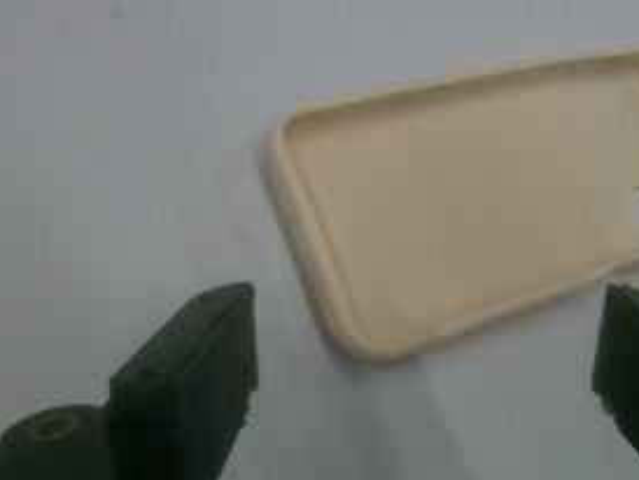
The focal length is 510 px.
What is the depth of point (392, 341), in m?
0.148
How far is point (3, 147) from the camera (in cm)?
13.8
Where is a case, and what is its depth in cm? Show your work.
Pixel: (488, 185)
Opposite edges: (466, 76), (551, 296)
Apparent size = √((551 - 466)² + (296 - 76)²) = 236 px
Actual size ≈ 8.5 cm
Distance from the camera = focal length · actual size / apparent size = 510 · 8.5 / 236 = 18.4 cm
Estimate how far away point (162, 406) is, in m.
0.063
